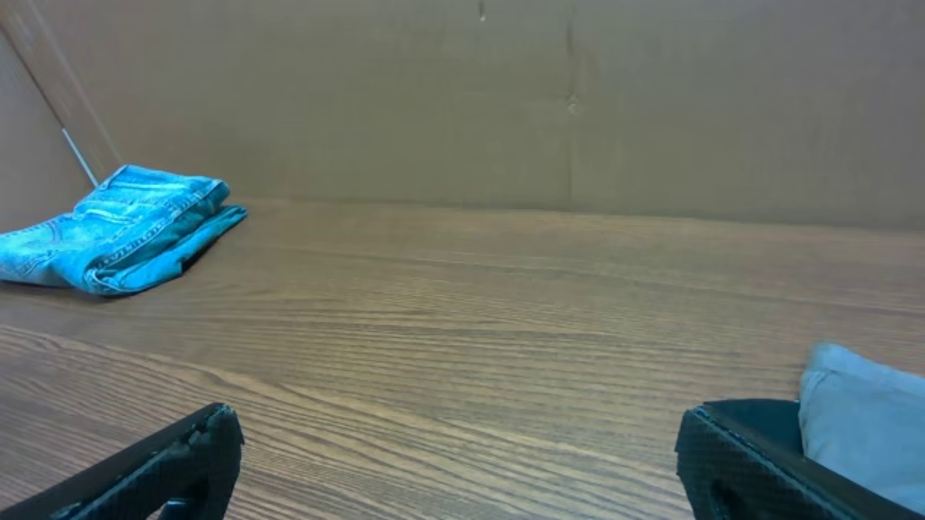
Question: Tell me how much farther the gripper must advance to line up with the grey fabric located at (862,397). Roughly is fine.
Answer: 0.14 m

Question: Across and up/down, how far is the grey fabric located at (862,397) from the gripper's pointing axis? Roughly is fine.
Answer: 0.24 m to the right / 0.12 m down

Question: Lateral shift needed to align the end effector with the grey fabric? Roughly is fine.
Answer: 0.24 m to the right

